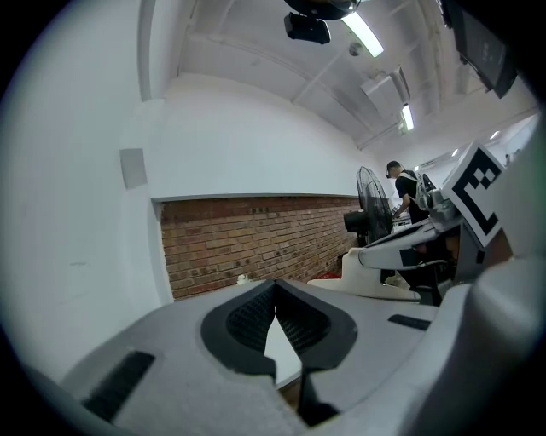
Q: From where this photo was taken, how far away is the point at column 274, row 232?
A: 3.9 feet
Q: nearer the camera? the point at column 310, row 272 or the point at column 295, row 105
A: The point at column 310, row 272
Q: which is deeper the point at column 342, row 219 or the point at column 353, row 267
A: The point at column 342, row 219
Q: what is distance between the point at column 295, row 105 and the point at column 310, row 272
A: 8.3 feet
Q: camera to the point at column 270, row 198 distance pls
A: 4.1 feet
Q: What's the depth to the point at column 284, row 157?
A: 4.1 feet
